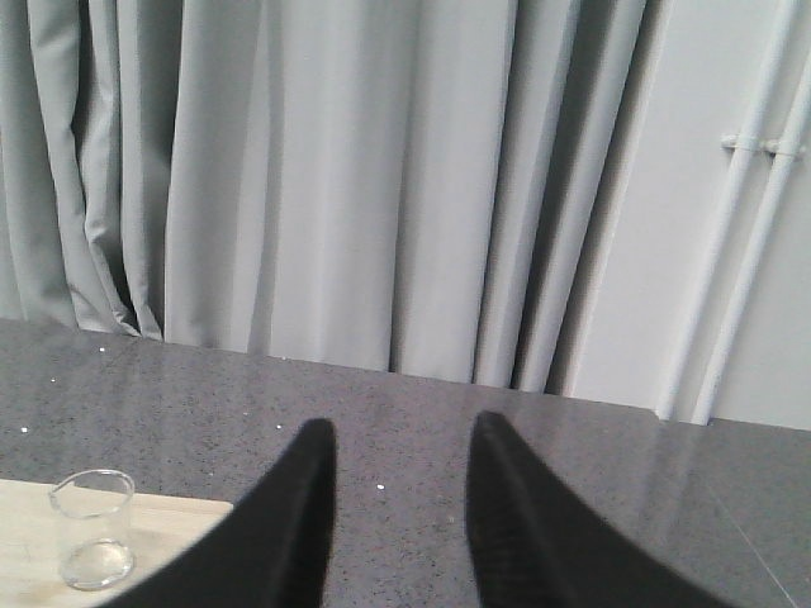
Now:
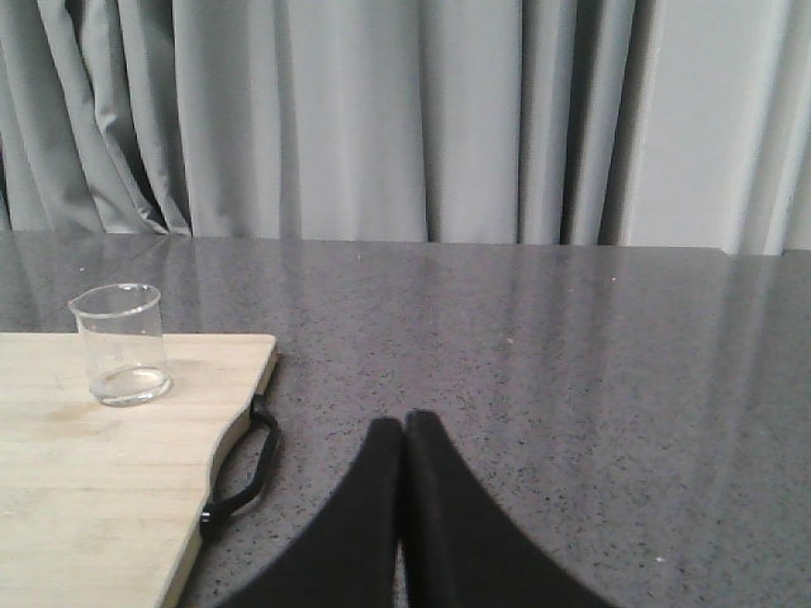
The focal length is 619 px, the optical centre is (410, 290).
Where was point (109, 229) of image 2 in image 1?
[82, 325]
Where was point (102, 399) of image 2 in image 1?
[69, 582]
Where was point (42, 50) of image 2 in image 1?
[42, 158]
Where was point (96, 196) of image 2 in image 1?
[74, 293]
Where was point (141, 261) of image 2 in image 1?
[111, 374]
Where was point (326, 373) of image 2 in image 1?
hidden
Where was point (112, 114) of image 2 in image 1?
[101, 228]
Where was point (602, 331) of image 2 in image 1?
hidden
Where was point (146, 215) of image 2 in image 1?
[121, 319]
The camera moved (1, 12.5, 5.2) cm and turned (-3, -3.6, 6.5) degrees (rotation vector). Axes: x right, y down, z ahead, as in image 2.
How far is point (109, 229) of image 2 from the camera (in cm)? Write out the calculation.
Match in image 1: (82, 325)
Lens distortion: small
Without the rotation = (82, 325) rotated by (3, 3.6, -6.5) degrees = (135, 326)
Disparity in y = 326 - 229 = 97 px
Pixels from centre = 326 - 290 = 36 px
Depth = (focal length * move down - pixels from centre * move ahead) / disparity = (619 * 12.5 - 36 * 5.2) / 97 = (7737.5 - 187.2) / 97 = 7550.3 / 97 = 77.8 cm
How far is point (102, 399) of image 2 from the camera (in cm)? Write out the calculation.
Match in image 1: (69, 582)
Lens distortion: small
Without the rotation = (69, 582) rotated by (3, 3.6, -6.5) degrees = (156, 568)
Disparity in y = 568 - 399 = 169 px
Pixels from centre = 568 - 290 = 278 px
Depth = (focal length * move down - pixels from centre * move ahead) / disparity = (619 * 12.5 - 278 * 5.2) / 169 = (7737.5 - 1445.6) / 169 = 6291.9 / 169 = 37.2 cm
